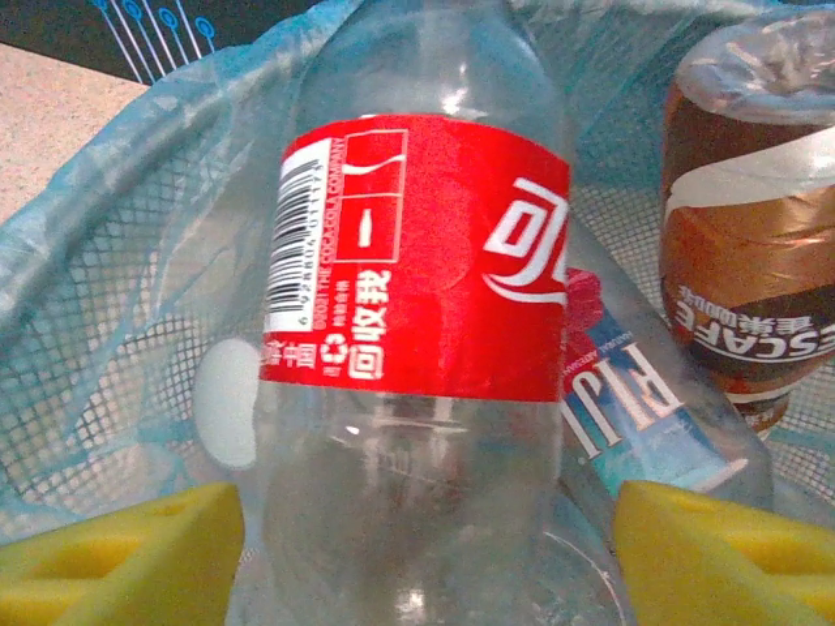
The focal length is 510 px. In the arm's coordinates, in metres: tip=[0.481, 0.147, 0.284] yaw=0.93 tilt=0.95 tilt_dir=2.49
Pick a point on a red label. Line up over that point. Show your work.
Red label: pixel (418, 261)
Where the gripper would land: (427, 507)
Gap right in the image ~ -0.001 m
Gap up in the image ~ 0.042 m
Image right, in the arm's axes = (cos(yaw), sin(yaw)) = (cos(0.93), sin(0.93)) = (0.598, 0.802)
Image up, in the arm's axes = (-sin(yaw), cos(yaw)) = (-0.802, 0.598)
Move = gap right * image right + gap up * image up = -0.001 * (0.598, 0.802) + 0.042 * (-0.802, 0.598) = (-0.034, 0.024) m
Goal = tip + move = (0.481, 0.147) + (-0.034, 0.024) = (0.447, 0.171) m
Distance to move = sqrt((-0.034)**2 + 0.024**2) = 0.042 m
Lined up before moving (within 0.02 m)? 0.042 >= 0.02, so no
